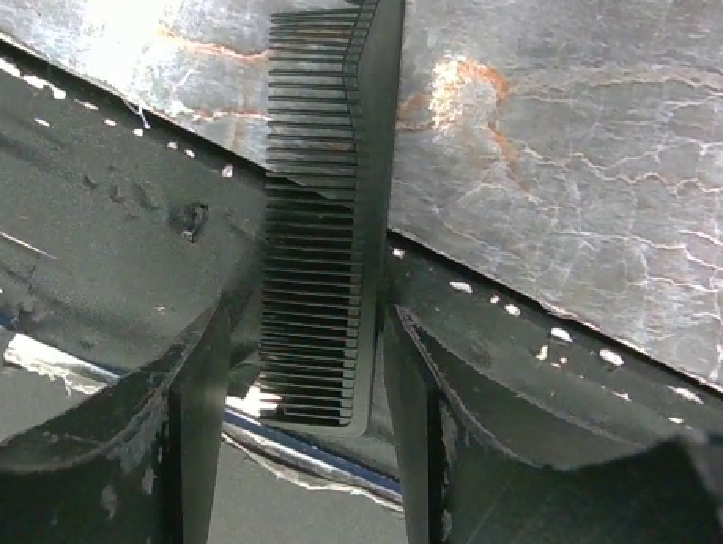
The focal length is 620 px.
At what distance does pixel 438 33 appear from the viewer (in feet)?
0.424

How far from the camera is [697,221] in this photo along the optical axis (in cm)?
14.9

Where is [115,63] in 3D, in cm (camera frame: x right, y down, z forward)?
(-5.3, -4.5, 12.8)

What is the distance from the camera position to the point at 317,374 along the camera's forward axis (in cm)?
15.7

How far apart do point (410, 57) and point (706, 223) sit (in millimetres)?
80

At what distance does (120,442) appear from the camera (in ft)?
0.237

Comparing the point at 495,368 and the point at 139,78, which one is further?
the point at 495,368

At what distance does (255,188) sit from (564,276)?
7.7cm

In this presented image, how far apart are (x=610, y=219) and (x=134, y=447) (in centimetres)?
11.9

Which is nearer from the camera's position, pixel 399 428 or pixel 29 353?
pixel 399 428

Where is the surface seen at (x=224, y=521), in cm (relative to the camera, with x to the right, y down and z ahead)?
(-3.8, 6.9, 17.2)

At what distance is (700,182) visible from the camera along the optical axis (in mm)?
145

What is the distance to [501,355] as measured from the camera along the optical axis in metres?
0.160

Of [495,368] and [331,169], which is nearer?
[331,169]

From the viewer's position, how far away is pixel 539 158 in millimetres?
141

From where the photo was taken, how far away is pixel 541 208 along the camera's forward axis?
0.146 metres

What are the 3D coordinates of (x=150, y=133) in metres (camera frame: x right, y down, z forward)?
(-0.047, -0.031, 0.134)

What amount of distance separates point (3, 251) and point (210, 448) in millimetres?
75

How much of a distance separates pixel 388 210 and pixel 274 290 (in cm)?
3.3

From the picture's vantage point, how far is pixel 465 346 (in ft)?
0.519

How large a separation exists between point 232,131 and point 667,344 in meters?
0.120
